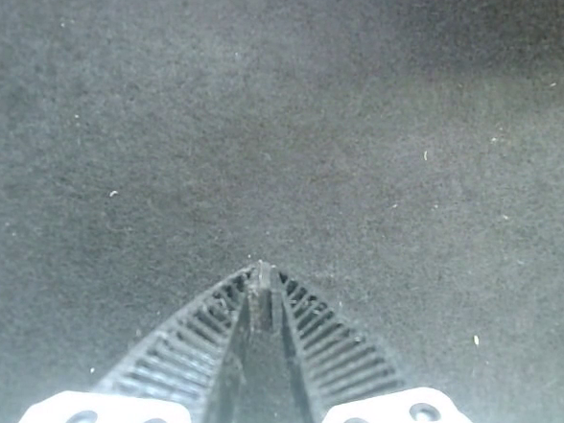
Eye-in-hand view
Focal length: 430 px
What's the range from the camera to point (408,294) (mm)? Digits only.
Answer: 135
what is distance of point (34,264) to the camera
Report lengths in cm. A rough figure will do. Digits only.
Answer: 14
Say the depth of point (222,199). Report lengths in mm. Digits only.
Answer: 141
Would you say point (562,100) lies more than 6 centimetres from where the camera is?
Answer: Yep.
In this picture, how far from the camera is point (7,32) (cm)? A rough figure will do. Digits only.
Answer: 15
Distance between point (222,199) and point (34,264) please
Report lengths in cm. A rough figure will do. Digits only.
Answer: 6
